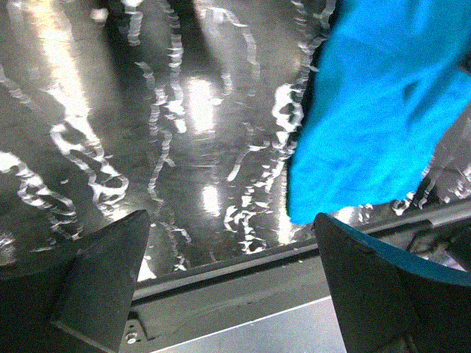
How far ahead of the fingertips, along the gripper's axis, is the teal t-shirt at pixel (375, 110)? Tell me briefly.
Close to 5.1 inches.
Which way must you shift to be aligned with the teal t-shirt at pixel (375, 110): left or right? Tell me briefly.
My answer: right.
